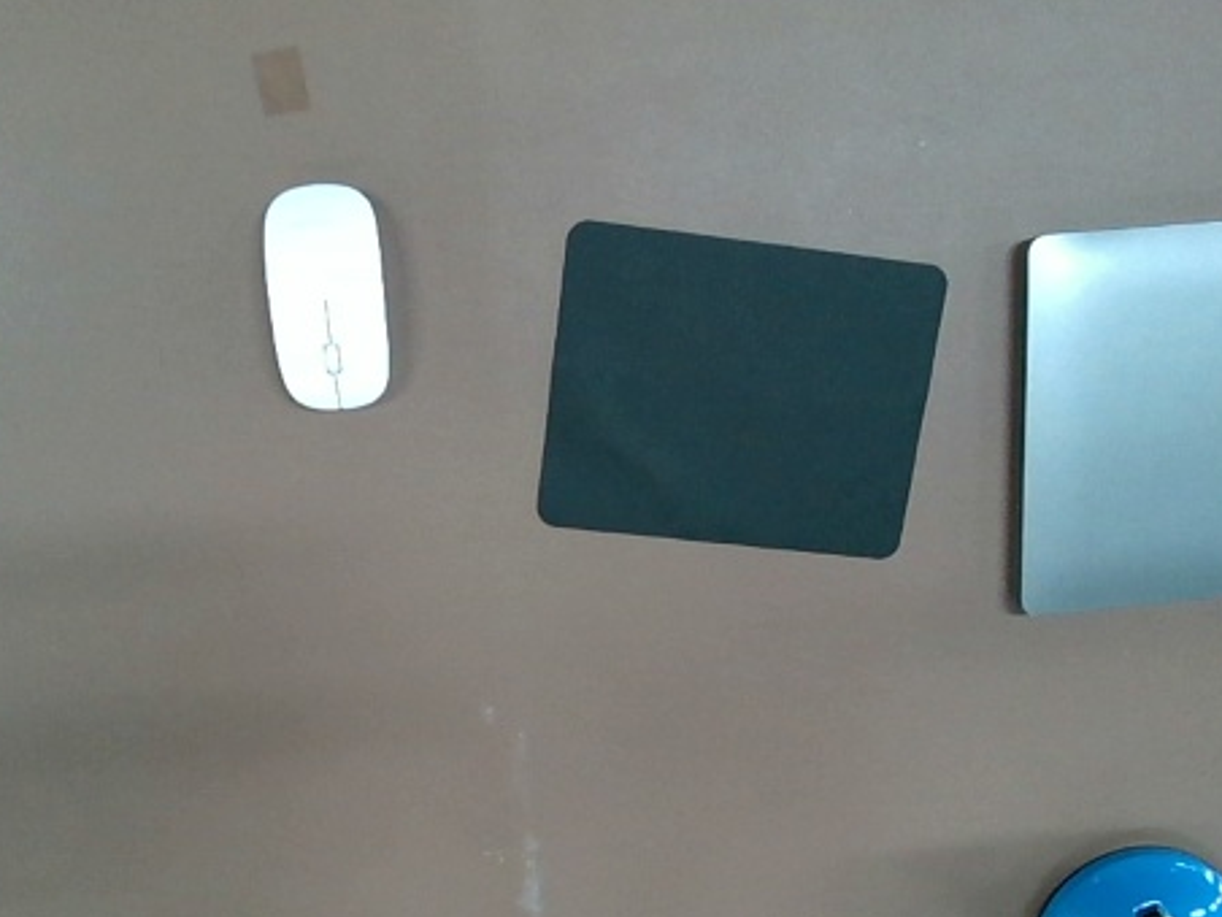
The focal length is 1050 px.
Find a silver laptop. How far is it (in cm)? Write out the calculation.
Location: (1204, 442)
Opposite edges: (1203, 223), (1203, 596)
Size in pixels = 596 - 223 = 373 px
Physical size ≈ 21.0 cm
Distance from the camera = focal length · physical size / size in pixels = 1050 · 21.0 / 373 = 59.1 cm
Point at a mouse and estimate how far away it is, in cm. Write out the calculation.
Location: (320, 225)
Opposite edges: (315, 182), (336, 408)
Size in pixels = √((336 - 315)² + (408 - 182)²) = 227 px
Physical size ≈ 11.3 cm
Distance from the camera = focal length · physical size / size in pixels = 1050 · 11.3 / 227 = 52.3 cm
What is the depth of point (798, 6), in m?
0.528
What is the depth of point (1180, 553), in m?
0.600
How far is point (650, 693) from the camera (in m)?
0.603
